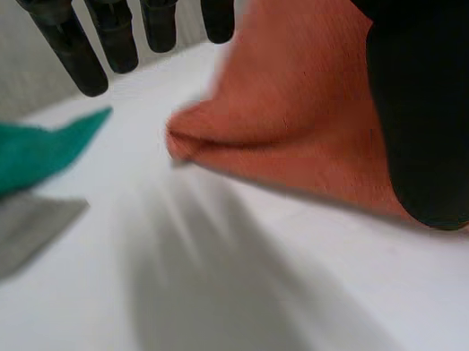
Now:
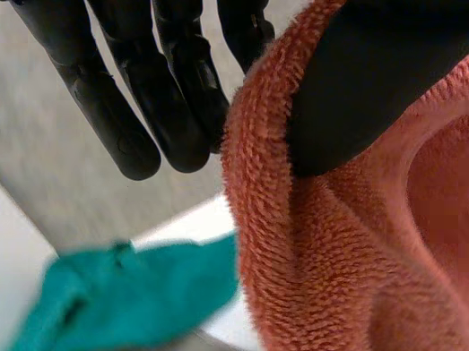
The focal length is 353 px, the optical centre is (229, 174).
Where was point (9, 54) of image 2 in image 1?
out of view
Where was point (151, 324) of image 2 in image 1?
out of view
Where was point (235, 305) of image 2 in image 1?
[71, 170]
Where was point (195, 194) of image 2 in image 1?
[54, 91]
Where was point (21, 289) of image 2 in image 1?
out of view
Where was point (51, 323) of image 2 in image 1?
out of view
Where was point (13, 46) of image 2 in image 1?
out of view
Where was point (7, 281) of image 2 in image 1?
out of view
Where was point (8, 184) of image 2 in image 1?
out of view
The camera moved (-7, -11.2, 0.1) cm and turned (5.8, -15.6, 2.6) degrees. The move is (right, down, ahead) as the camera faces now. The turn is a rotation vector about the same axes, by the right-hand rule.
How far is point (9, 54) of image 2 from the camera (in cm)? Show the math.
Match in image 1: out of view, so can't triangulate
Estimated depth ≈ 56.8 cm
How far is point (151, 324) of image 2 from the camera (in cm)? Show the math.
Match in image 1: out of view, so can't triangulate
Estimated depth ≈ 38.1 cm
